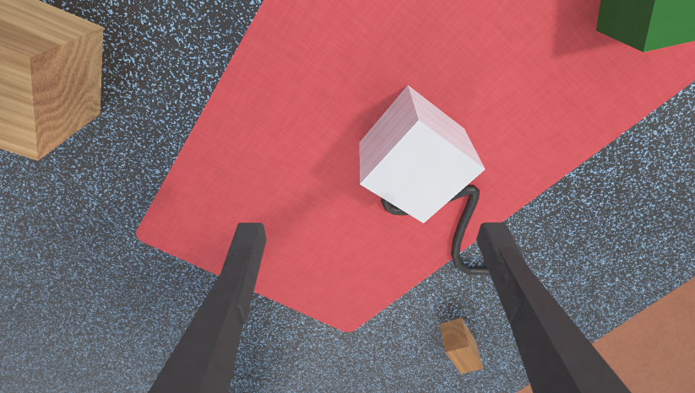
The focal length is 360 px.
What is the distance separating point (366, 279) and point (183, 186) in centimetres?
16.3

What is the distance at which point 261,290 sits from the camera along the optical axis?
32.6cm

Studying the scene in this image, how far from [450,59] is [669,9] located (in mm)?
92

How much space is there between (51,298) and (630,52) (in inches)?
19.01

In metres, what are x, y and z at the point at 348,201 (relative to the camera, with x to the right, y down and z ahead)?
(0.001, 0.004, 0.264)

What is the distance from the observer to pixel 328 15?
0.190 meters

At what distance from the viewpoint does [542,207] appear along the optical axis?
263 millimetres

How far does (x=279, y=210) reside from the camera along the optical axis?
27.0cm

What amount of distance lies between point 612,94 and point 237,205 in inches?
9.88

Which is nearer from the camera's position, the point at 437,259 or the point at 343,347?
the point at 437,259

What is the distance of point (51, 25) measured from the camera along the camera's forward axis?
17.6cm

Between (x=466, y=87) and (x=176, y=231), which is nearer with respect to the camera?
(x=466, y=87)

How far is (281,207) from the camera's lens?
0.268 meters

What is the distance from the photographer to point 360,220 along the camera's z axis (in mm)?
274

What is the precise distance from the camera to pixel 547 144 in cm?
23.2

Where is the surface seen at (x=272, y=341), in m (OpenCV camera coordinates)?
(-0.077, 0.149, 0.375)
